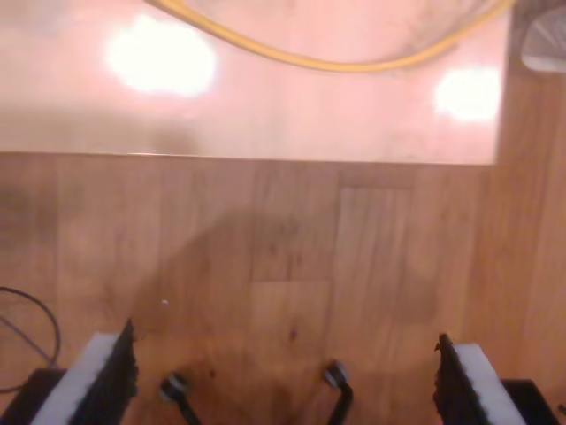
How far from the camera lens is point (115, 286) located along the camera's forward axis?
35.6 centimetres

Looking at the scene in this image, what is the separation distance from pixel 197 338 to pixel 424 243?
7.48 inches

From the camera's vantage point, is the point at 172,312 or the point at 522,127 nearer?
the point at 172,312

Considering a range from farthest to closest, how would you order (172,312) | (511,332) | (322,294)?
(511,332)
(322,294)
(172,312)

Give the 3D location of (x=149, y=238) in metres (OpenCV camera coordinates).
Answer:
(-0.092, 0.019, 0.356)

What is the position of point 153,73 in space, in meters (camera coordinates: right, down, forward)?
(-0.067, -0.067, 0.265)

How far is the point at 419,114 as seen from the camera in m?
0.32

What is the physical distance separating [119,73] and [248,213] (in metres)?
0.14

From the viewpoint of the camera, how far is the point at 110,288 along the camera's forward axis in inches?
13.99

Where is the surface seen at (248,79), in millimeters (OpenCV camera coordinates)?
(-21, -68, 281)

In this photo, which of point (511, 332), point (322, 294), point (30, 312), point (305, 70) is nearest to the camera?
point (305, 70)

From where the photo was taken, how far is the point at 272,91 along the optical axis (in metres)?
0.29

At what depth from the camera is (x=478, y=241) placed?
0.45 metres

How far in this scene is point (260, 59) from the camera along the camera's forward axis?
28.0 cm

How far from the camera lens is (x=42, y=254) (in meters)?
0.33

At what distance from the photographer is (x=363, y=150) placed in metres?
0.31

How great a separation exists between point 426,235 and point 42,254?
27.7 centimetres

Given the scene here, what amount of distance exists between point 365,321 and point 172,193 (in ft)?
0.62

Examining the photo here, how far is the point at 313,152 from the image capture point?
0.30m

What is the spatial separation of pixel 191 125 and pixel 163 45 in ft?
0.13

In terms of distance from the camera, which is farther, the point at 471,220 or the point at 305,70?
the point at 471,220

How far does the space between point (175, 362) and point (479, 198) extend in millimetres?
265

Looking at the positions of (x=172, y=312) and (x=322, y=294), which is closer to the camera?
(x=172, y=312)
